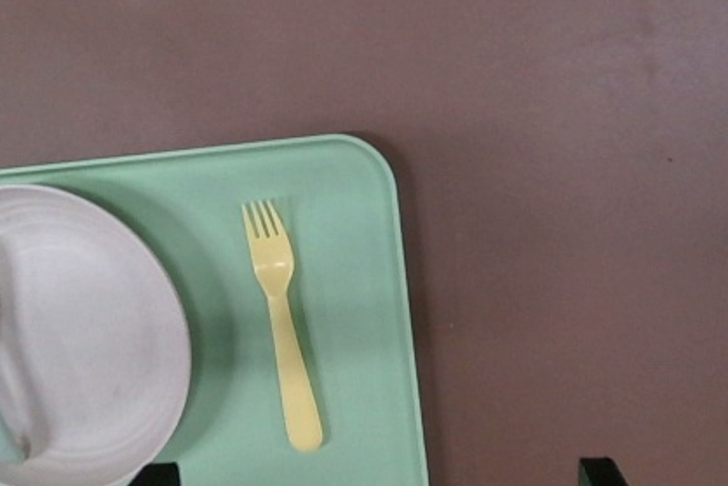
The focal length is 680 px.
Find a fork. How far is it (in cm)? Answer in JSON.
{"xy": [284, 324], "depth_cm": 40.8}
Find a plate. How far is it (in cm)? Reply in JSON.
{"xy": [91, 324], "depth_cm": 42.4}
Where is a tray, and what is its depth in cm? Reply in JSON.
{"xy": [370, 324], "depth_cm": 40.6}
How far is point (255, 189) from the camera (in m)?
0.400
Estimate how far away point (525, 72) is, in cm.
37.4
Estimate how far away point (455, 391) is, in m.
0.409
